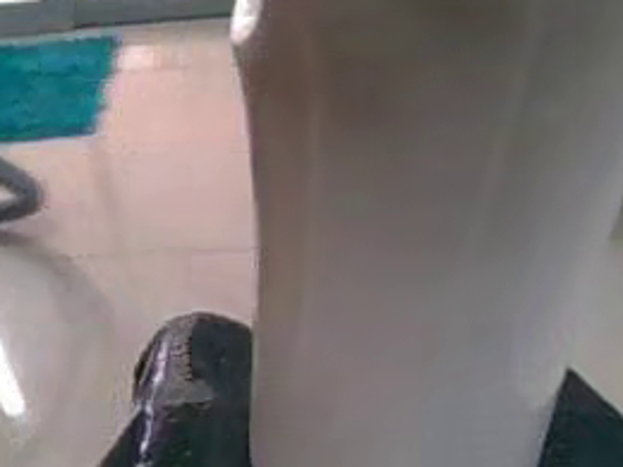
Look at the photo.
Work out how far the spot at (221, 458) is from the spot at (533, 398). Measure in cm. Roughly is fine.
2 centimeters.
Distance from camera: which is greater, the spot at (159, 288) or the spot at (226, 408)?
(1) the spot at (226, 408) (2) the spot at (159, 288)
2
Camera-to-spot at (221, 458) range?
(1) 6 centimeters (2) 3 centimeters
1
